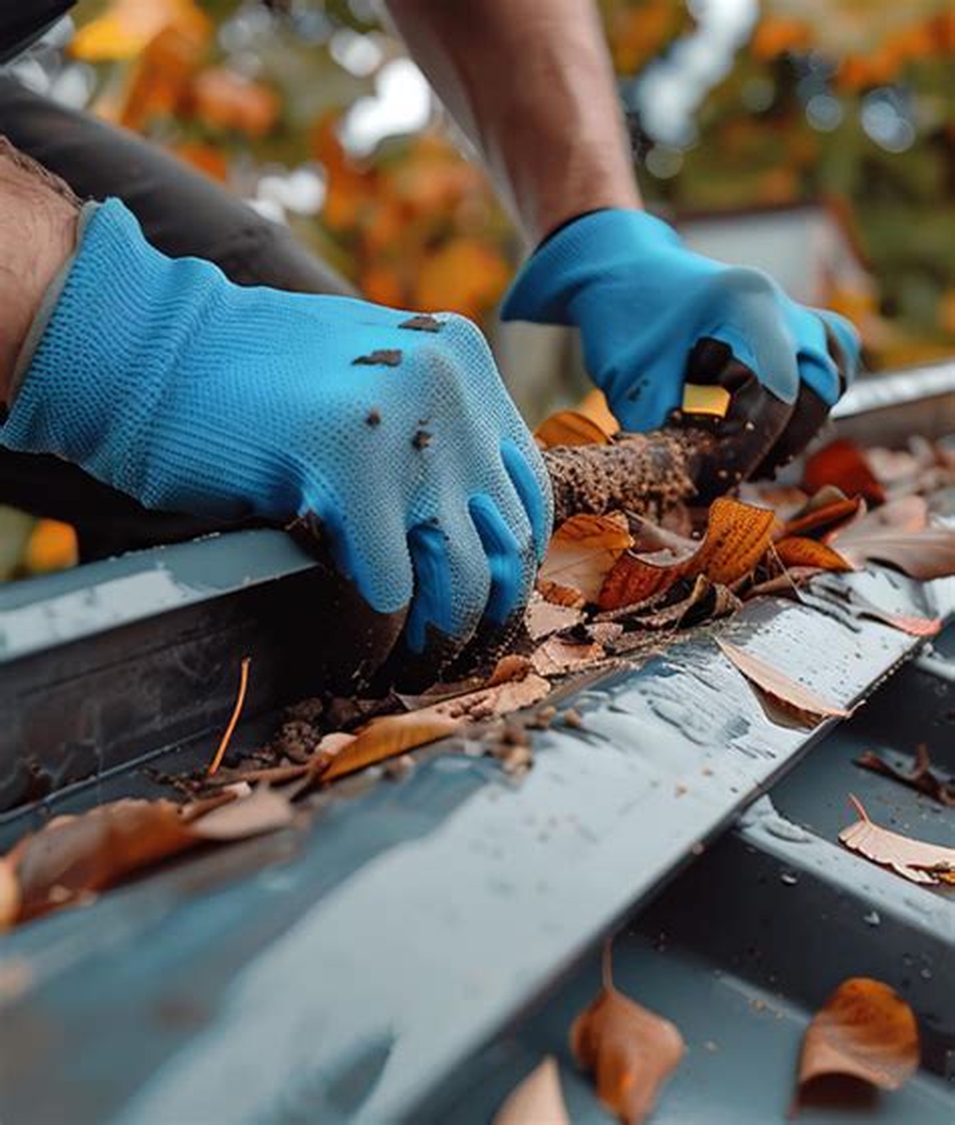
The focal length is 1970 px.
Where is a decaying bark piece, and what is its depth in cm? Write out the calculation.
Position in the image: (627, 472)
Edges: (553, 488), (712, 448)
Apparent span = √((712 − 553)² + (488 − 448)²) = 164 px
Real span ≈ 7.0 cm
Depth = focal length × real span ÷ apparent span = 1970 × 7.0 ÷ 164 = 84.1 cm
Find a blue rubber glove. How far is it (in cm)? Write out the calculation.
Position in the image: (688, 331)
Edges: (530, 259), (833, 400)
Apparent span = √((833 − 530)² + (400 − 259)²) = 334 px
Real span ≈ 16.6 cm
Depth = focal length × real span ÷ apparent span = 1970 × 16.6 ÷ 334 = 97.9 cm
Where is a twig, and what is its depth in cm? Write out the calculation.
Position in the image: (232, 718)
Edges: (210, 777), (250, 658)
Apparent span = √((250 − 210)² + (777 − 658)²) = 126 px
Real span ≈ 4.2 cm
Depth = focal length × real span ÷ apparent span = 1970 × 4.2 ÷ 126 = 65.7 cm
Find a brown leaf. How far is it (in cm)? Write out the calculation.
Position in the image: (432, 724)
Edges: (321, 775), (544, 680)
Apparent span = √((544 − 321)² + (775 − 680)²) = 242 px
Real span ≈ 7.5 cm
Depth = focal length × real span ÷ apparent span = 1970 × 7.5 ÷ 242 = 61.1 cm
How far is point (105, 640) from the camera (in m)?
0.60
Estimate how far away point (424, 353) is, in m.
0.69
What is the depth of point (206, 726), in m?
0.66
